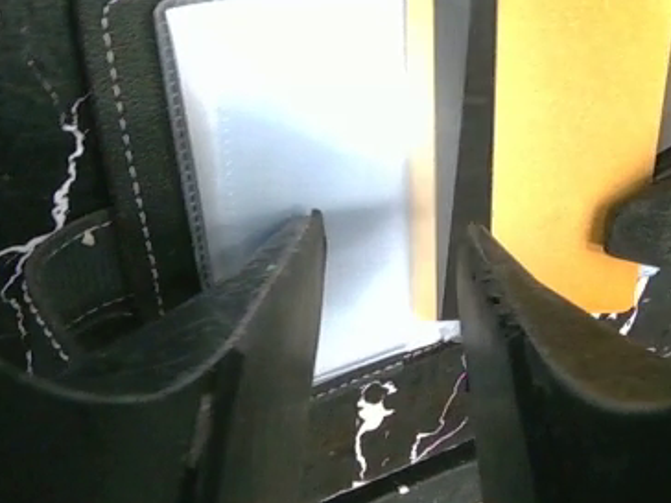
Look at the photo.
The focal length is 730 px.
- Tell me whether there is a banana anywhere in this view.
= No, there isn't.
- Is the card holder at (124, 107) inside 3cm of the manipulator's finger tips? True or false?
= false
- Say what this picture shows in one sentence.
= A gripper's two dark fingers are over a dark stitched holder with a clear window, next to a flat yellow-orange piece on a black surface with white veins.
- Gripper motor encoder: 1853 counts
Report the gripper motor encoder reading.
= 1853 counts
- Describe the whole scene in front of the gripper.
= Two dark gripper fingers reach in from the bottom of the view over a dark, stitched holder with a clear plastic window. A flat yellow-orange piece lies to the right, and a strip of similar color shows along the right side of the window. The surface underneath is black with white, marble-like veins.
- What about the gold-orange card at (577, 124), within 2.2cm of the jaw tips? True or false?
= false
